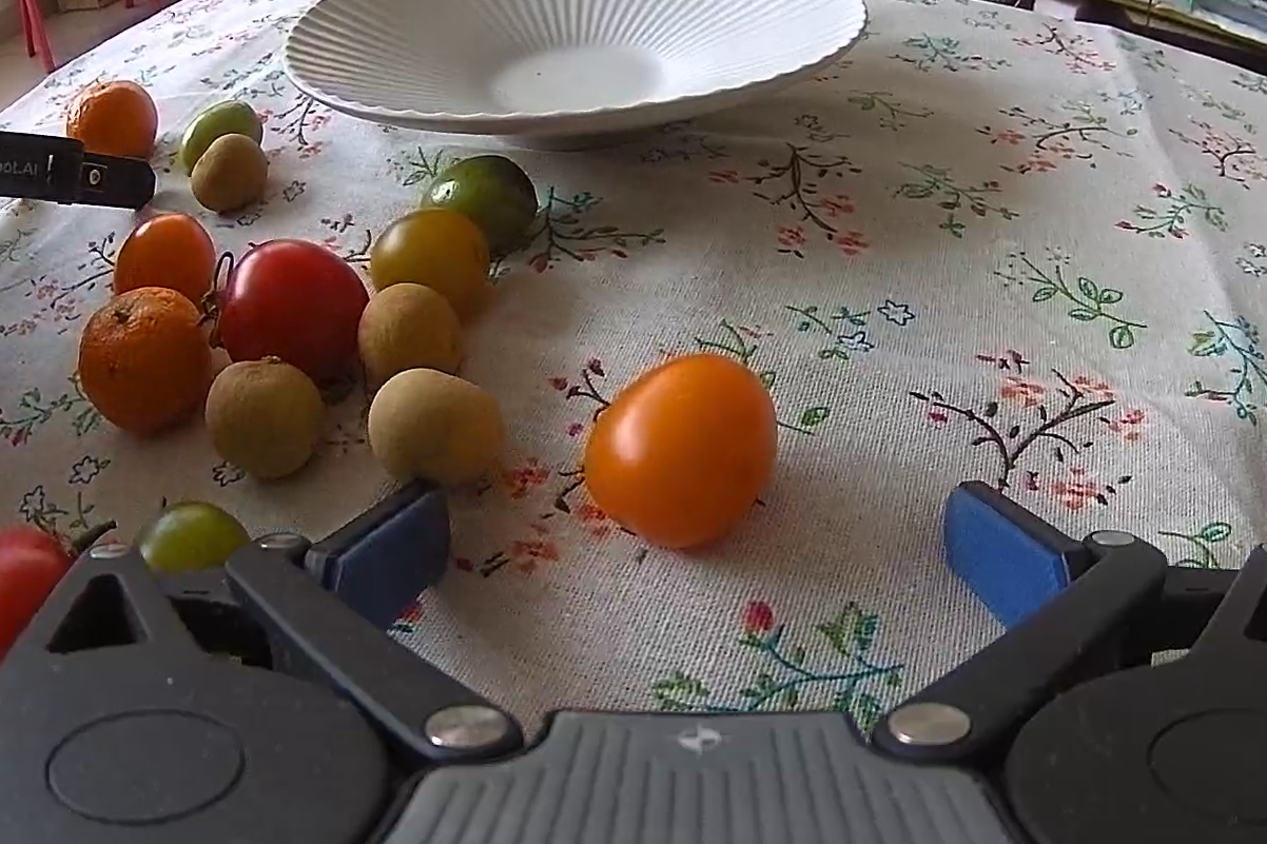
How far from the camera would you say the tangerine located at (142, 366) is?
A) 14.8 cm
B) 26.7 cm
A
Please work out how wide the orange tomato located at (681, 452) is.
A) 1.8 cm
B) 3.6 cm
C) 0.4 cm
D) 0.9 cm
B
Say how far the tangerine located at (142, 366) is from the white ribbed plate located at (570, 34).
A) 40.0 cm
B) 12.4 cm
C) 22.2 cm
C
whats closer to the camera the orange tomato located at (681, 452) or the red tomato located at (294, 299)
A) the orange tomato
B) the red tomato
A
